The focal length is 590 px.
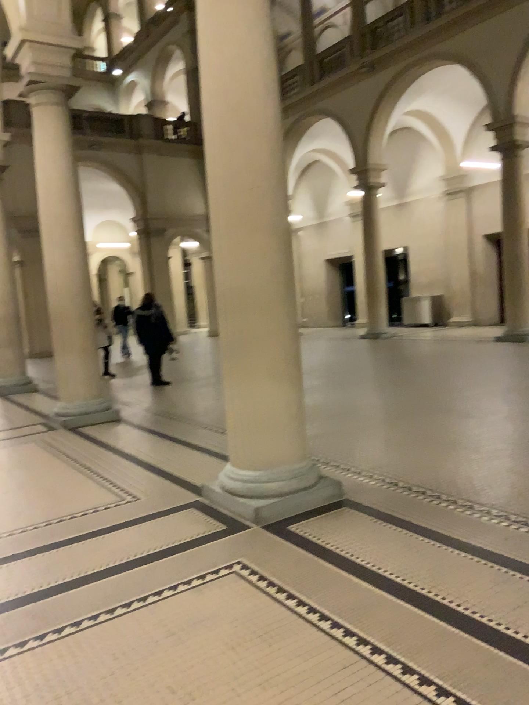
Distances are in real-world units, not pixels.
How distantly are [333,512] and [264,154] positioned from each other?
235cm

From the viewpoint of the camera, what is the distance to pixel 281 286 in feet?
12.5

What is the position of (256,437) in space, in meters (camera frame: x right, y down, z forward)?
(-0.05, 0.61, 3.84)

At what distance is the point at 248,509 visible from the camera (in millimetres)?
3752

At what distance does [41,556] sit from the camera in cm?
339

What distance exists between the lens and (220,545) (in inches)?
134

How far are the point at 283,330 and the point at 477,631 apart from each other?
207 cm

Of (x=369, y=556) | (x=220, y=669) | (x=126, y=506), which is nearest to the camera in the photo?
(x=220, y=669)

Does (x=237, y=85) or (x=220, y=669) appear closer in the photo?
(x=220, y=669)

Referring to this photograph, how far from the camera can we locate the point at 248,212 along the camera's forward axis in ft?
12.2

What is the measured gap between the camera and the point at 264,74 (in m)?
3.81

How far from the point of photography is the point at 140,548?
11.3 ft

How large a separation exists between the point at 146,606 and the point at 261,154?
2.70 m

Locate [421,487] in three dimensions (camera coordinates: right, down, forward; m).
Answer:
(1.11, 1.00, 4.11)

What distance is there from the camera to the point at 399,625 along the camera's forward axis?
8.07ft

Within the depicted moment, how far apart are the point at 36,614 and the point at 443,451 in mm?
3224

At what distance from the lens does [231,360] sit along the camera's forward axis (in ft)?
12.6

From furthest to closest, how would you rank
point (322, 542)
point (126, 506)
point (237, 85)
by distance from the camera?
point (126, 506), point (237, 85), point (322, 542)

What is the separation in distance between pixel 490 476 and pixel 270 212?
2399 millimetres

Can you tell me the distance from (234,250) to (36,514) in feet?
7.53

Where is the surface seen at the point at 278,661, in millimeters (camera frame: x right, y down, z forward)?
(58, 1235, 2291)

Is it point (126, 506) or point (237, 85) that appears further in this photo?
point (126, 506)

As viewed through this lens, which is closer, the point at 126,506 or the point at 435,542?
the point at 435,542
